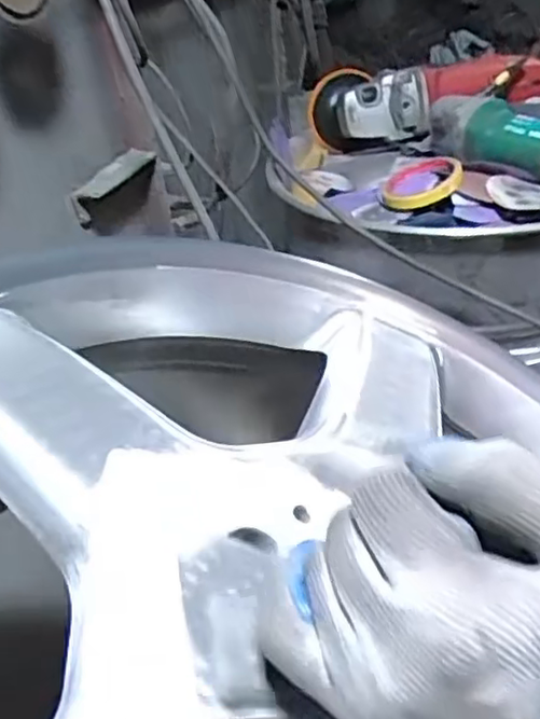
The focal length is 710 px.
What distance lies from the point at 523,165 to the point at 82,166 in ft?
1.526

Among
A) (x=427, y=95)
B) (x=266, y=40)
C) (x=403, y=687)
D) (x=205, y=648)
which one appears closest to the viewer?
(x=403, y=687)

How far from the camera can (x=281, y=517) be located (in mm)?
330

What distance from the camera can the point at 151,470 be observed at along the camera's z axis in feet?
1.034

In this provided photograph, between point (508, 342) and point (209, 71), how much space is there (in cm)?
57.5

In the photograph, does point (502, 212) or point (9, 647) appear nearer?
point (9, 647)

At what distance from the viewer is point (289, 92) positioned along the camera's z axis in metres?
1.189

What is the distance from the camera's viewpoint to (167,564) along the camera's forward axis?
288 millimetres

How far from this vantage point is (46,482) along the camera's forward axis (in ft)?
0.970

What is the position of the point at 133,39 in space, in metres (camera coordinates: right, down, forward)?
(-0.131, -0.307, 0.676)

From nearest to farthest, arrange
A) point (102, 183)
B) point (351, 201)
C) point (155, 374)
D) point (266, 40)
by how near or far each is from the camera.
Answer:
point (155, 374), point (102, 183), point (351, 201), point (266, 40)

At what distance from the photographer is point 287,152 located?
95.6 cm

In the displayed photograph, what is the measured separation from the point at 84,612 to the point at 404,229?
55.5cm

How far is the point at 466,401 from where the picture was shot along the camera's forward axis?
0.476 meters

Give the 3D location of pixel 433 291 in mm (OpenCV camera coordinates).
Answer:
(176, -73, 753)

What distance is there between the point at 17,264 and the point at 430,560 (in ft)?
0.878

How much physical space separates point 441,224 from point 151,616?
55.6cm

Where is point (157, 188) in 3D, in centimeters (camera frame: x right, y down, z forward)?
(-12.7, -19.4, 79.9)

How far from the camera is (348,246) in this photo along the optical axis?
2.642 ft

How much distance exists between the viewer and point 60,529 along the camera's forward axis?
0.958 ft

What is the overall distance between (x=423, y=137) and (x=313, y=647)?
79.0cm

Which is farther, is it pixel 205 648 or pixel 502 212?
pixel 502 212

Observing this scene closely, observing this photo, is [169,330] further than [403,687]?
Yes
